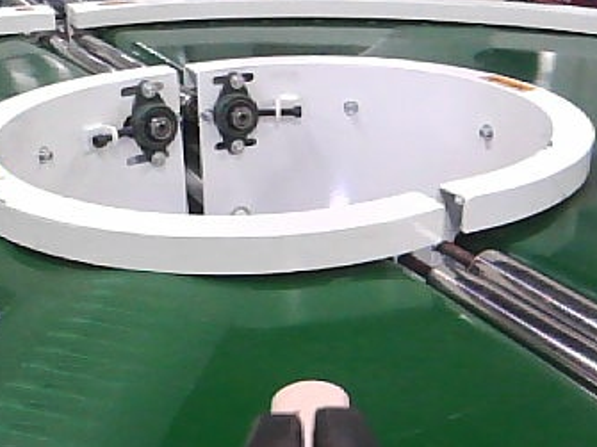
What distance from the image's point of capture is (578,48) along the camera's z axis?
142.8 cm

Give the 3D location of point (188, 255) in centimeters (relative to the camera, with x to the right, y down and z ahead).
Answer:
(-8.2, 2.4, 65.3)

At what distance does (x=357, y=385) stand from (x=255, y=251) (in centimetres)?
15.7

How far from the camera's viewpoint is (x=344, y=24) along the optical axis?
167.1 centimetres

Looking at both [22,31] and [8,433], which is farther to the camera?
[22,31]

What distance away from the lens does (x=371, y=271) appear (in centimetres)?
67.3

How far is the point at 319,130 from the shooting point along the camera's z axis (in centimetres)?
118.3

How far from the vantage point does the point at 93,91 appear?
105.0cm

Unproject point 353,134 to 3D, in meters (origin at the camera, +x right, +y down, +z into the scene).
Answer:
(0.074, -0.118, 1.174)

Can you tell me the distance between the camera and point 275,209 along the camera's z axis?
1.214 meters

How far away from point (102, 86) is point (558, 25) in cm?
88.1

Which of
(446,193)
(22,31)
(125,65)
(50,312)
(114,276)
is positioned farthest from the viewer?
(22,31)

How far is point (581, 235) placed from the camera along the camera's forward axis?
29.23 inches

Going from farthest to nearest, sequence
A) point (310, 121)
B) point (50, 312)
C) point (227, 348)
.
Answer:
point (310, 121), point (50, 312), point (227, 348)

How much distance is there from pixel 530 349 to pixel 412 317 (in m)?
0.081

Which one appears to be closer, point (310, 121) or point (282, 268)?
point (282, 268)

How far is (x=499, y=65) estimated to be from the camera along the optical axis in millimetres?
1345

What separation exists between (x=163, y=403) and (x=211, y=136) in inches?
27.13

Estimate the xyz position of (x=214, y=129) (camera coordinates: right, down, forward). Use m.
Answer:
(-0.109, -0.124, 1.163)

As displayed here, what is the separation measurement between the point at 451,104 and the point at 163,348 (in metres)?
0.641

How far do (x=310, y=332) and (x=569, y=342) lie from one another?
0.556 feet

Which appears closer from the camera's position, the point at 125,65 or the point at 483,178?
the point at 483,178

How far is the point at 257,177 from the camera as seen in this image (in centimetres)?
120.1
